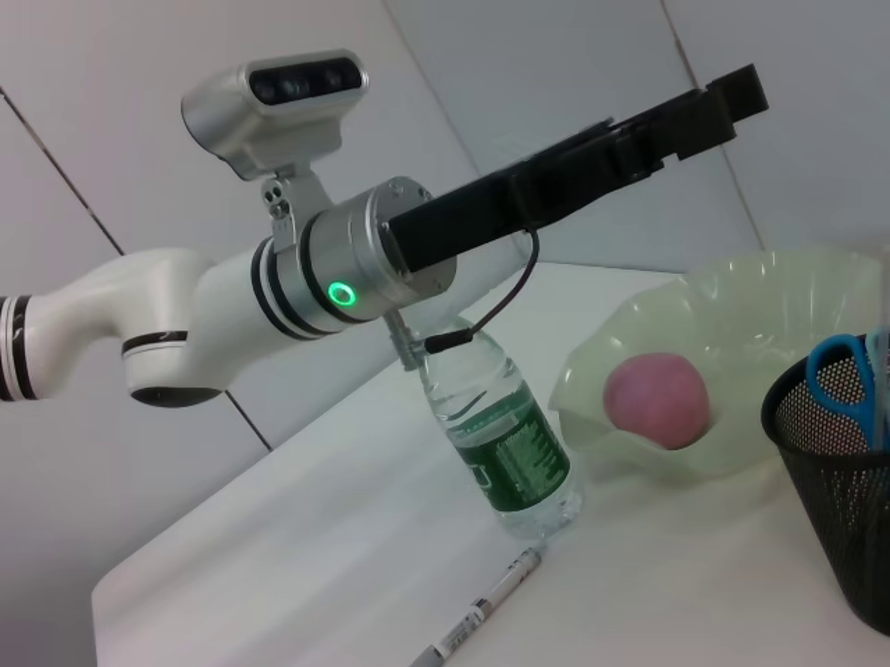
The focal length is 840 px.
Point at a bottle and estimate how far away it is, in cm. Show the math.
Position in the image: (490, 416)
Edge pixels: (463, 459), (543, 414)
Span in pixels = √((543 - 463)² + (459 - 414)²) = 92 px
Physical span ≈ 5.7 cm
Depth = focal length · physical span / span in pixels = 840 · 5.7 / 92 = 52.0 cm
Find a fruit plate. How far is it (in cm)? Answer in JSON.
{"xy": [743, 316], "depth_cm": 59.7}
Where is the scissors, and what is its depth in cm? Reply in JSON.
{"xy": [860, 410], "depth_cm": 36.0}
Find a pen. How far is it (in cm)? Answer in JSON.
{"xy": [520, 569], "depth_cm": 51.0}
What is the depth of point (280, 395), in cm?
91.6
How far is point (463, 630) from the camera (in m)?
0.491
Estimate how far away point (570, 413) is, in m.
0.545
